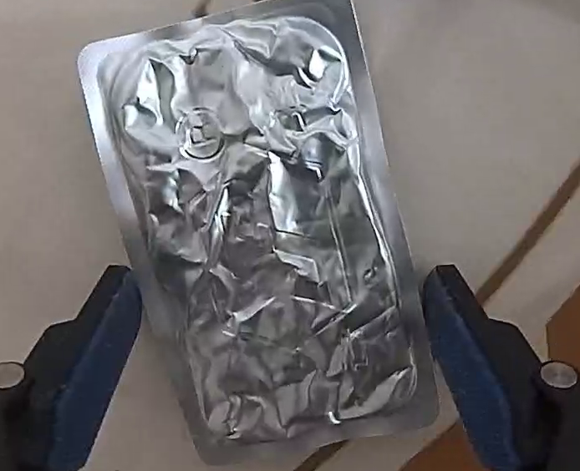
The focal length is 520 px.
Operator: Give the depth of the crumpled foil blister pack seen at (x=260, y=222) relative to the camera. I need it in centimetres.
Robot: 11.5cm
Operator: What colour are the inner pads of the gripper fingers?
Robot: Dark blue
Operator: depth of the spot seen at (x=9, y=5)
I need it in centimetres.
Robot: 10.7cm
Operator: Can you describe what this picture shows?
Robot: A shiny, wrinkled, rectangular foil packet sits between two gripper fingers above a pale surface crossed by brown lines.
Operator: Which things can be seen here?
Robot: A crumpled foil packet, two gripper fingers, and a pale surface with brown lines.
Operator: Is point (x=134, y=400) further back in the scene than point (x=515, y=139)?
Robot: Yes
